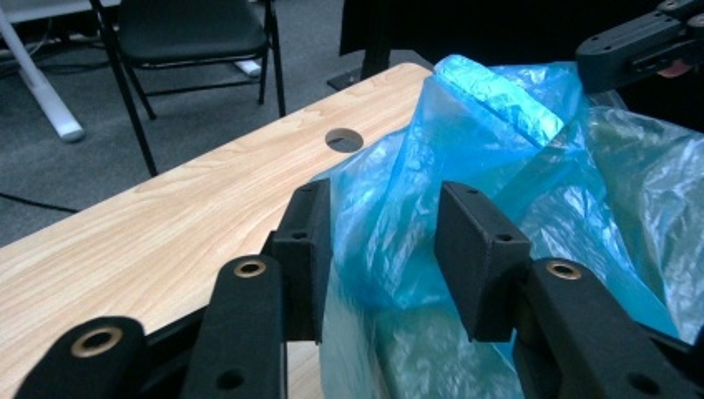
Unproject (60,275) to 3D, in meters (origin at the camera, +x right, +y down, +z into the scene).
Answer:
(-0.250, 0.064, 0.307)

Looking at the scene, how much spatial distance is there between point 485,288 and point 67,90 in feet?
6.03

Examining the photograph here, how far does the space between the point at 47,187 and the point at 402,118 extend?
1171mm

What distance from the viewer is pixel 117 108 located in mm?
1382

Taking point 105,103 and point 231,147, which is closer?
point 231,147

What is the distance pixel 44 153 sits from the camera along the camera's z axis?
46.78 inches

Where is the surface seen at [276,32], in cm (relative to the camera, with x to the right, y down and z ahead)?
(-21.5, -47.6, 102.0)

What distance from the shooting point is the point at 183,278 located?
0.32 m

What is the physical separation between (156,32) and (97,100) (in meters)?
0.68

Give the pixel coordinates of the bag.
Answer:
(498,107)

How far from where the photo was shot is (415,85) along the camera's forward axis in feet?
1.90

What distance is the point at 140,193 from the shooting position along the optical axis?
0.37m

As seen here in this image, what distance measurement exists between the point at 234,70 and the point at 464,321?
5.629ft

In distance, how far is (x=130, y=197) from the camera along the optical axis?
37.0 centimetres

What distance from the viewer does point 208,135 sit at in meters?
1.33

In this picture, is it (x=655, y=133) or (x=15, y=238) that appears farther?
(x=15, y=238)

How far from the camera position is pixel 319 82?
165.8 centimetres

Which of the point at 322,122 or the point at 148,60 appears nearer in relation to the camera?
the point at 322,122
